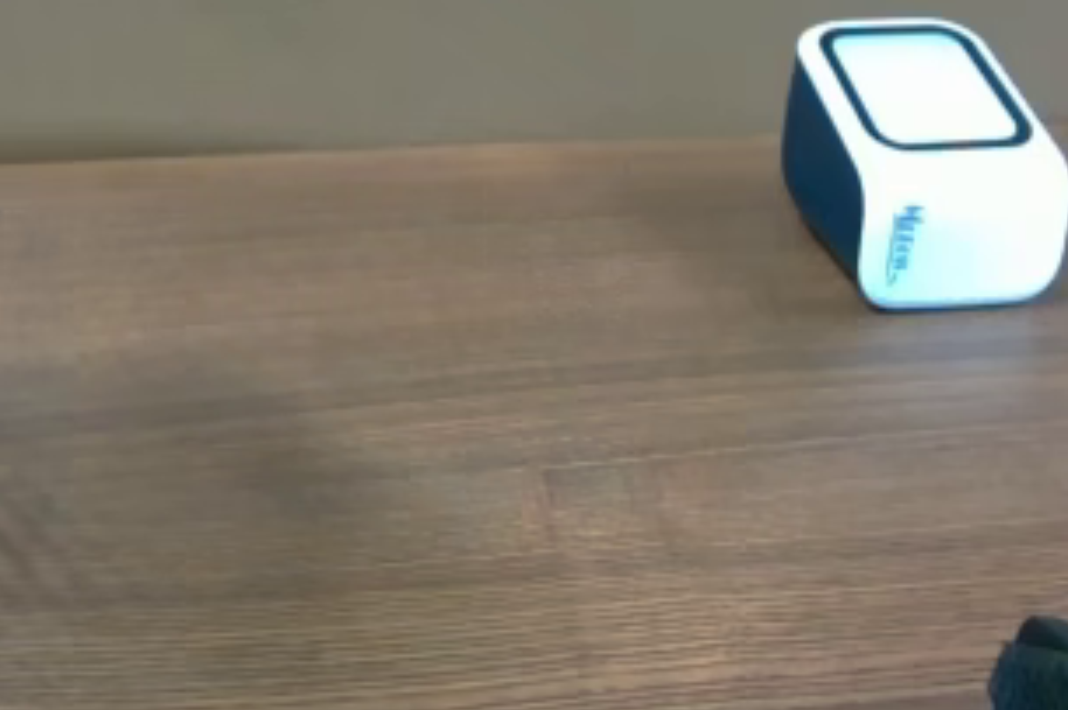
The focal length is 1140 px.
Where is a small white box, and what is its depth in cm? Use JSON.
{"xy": [926, 176], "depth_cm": 45.0}
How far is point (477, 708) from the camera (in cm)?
30.1
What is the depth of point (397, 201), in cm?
56.9
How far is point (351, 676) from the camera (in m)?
0.31
